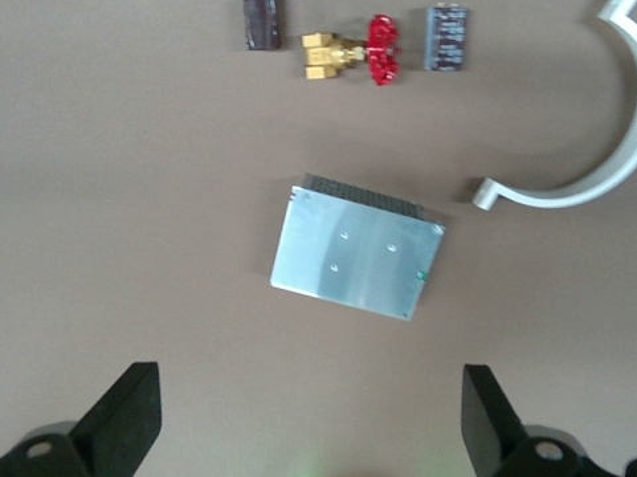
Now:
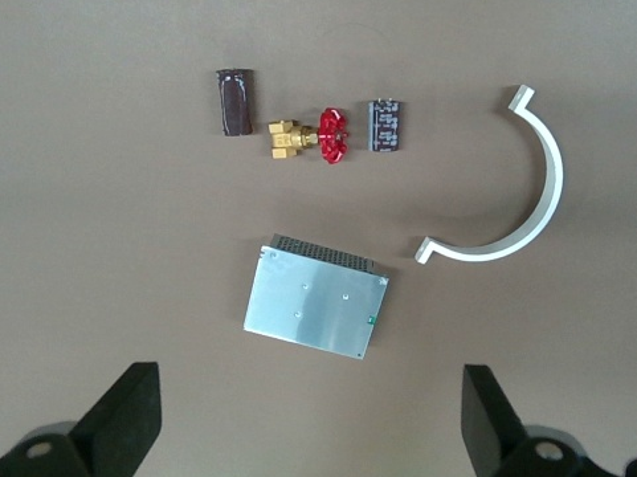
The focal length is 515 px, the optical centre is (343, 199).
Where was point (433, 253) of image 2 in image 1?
[499, 198]
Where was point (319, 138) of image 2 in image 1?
[367, 52]
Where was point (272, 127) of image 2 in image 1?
[306, 40]
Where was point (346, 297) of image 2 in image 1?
[392, 248]
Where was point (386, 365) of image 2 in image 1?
[433, 326]
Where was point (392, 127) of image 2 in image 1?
[457, 39]
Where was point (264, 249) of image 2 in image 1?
[295, 191]
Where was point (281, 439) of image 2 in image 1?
[311, 406]
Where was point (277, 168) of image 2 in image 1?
[312, 92]
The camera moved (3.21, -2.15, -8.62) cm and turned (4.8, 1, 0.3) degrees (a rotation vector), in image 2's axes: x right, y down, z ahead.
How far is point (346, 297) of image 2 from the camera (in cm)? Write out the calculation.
Match in image 1: (392, 248)
Lens distortion: small
Without the rotation = (392, 248) rotated by (-4.8, -1, -0.3) degrees = (384, 292)
Shift in x = 384 - 346 = 38 px
Pixels from centre = 384 - 343 = 41 px
Depth = (focal length * move right - pixels from centre * move ahead) / shift = (515 * 3.21 - 41 * (-8.62)) / 38 = (1653.15 - (-353.42)) / 38 = 2006.57 / 38 = 52.8 cm
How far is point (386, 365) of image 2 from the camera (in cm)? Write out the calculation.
Match in image 1: (433, 326)
Lens distortion: small
Without the rotation = (433, 326) rotated by (-4.8, -1, -0.3) degrees = (427, 372)
Shift in x = 427 - 386 = 41 px
Pixels from centre = 427 - 343 = 84 px
Depth = (focal length * move right - pixels from centre * move ahead) / shift = (515 * 3.21 - 84 * (-8.62)) / 41 = (1653.15 - (-724.08)) / 41 = 2377.23 / 41 = 58.0 cm
